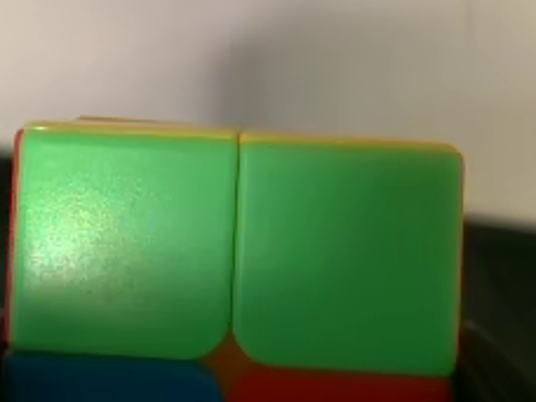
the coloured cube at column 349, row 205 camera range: 81 mm
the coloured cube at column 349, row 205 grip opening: 23 mm
